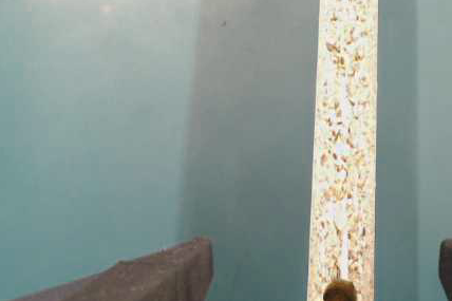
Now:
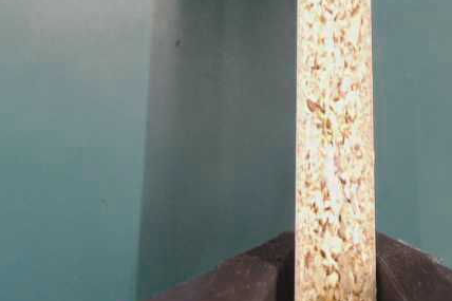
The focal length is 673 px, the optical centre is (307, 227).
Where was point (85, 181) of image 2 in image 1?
[143, 131]
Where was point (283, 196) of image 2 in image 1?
[308, 147]
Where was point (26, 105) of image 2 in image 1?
[97, 69]
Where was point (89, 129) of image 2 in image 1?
[148, 90]
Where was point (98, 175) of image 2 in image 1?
[155, 127]
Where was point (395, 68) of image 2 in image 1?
[403, 47]
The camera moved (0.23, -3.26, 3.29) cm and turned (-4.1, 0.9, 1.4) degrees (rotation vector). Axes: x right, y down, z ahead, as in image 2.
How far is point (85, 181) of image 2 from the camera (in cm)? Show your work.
Same point in image 1: (143, 131)
Lens distortion: small
Without the rotation = (143, 131) rotated by (4.1, -0.9, -1.4) degrees = (127, 85)
Shift in y = 85 - 181 = -96 px
Pixels from centre = 85 - 227 = -142 px
Depth = (focal length · move down - pixels from centre · move ahead) / shift = (673 · (-3.26) - (-142) · 3.29) / (-96) = (-2193.98 - (-467.18)) / (-96) = -1726.8 / (-96) = 18.0 cm
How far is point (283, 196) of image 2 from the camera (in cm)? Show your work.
Same point in image 1: (308, 147)
Lens distortion: small
Without the rotation = (308, 147) rotated by (4.1, -0.9, -1.4) degrees = (295, 98)
Shift in y = 98 - 196 = -98 px
Pixels from centre = 98 - 227 = -129 px
Depth = (focal length · move down - pixels from centre · move ahead) / shift = (673 · (-3.26) - (-129) · 3.29) / (-98) = (-2193.98 - (-424.41)) / (-98) = -1769.57 / (-98) = 18.1 cm
